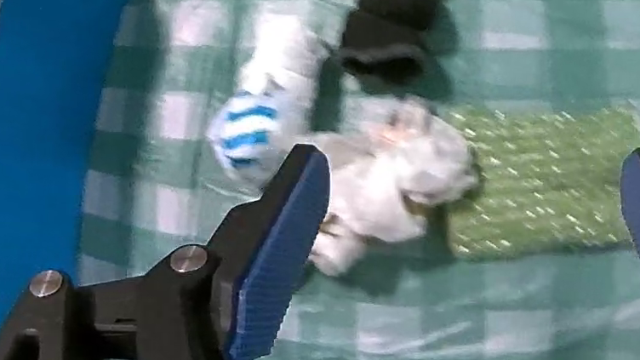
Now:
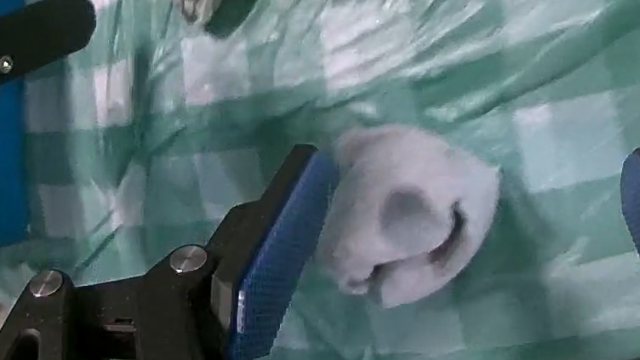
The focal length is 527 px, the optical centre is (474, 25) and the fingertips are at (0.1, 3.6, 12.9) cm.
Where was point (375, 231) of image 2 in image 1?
out of view
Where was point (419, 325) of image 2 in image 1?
out of view
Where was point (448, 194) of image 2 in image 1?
out of view
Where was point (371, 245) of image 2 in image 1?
out of view
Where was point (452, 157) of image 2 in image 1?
out of view
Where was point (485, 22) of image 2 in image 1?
[471, 333]
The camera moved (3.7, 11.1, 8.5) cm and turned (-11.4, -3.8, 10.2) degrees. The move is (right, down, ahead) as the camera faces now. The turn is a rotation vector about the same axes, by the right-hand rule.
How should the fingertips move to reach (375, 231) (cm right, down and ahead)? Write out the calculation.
In image 1: out of view, so can't triangulate
Depth by eye ≈ 14.4 cm
Right of the camera ≈ -2.9 cm
Down from the camera ≈ 6.1 cm
Offset = (right, down, depth) - fingertips = (-2.9, 6.1, 14.4) - (0.1, 3.6, 12.9) = (-3.0, 2.5, 1.5) cm
Between the fingers? no
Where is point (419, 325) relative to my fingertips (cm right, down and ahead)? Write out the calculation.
In image 1: out of view, so can't triangulate
Depth by eye ≈ 17.7 cm
Right of the camera ≈ -2.1 cm
Down from the camera ≈ 11.5 cm
Offset = (right, down, depth) - fingertips = (-2.1, 11.5, 17.7) - (0.1, 3.6, 12.9) = (-2.2, 7.9, 4.8) cm
Between the fingers? no
